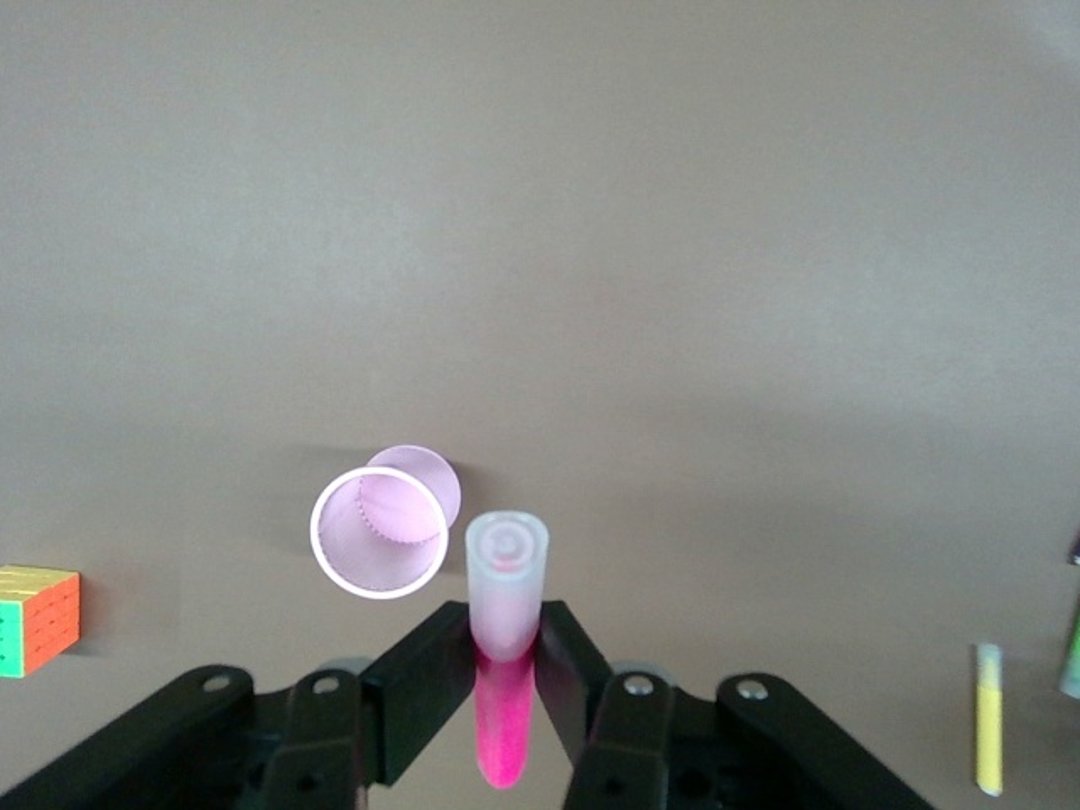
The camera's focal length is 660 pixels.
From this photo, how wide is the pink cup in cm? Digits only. 11.8
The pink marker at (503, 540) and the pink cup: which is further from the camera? pink cup
